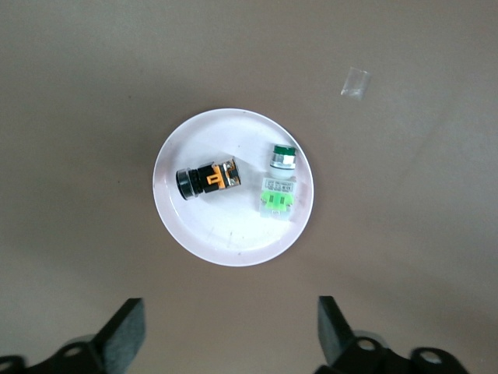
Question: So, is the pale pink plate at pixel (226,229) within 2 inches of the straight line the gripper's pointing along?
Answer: yes

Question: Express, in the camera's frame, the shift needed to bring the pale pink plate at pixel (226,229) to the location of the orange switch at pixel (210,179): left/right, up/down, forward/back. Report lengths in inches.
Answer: 0.5 inches left, 2.4 inches up, 2.1 inches back

